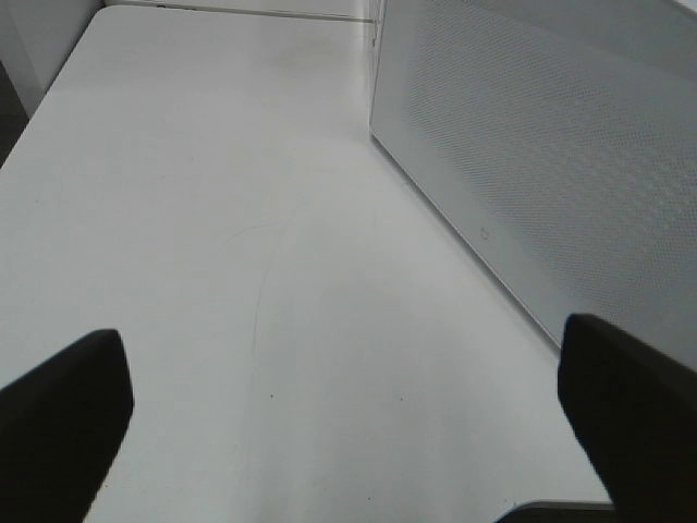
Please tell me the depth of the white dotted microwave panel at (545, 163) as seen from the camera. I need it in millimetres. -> That's 359 millimetres.
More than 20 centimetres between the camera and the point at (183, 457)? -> Yes.
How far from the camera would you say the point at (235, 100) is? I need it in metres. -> The camera is 0.592 metres from the point at (235, 100).
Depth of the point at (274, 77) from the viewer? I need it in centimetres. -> Maybe 62.3 centimetres.
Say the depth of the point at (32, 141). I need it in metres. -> Roughly 0.530 metres from the viewpoint.
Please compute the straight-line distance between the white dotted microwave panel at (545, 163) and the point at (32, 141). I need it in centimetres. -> Estimated: 47.3 centimetres.
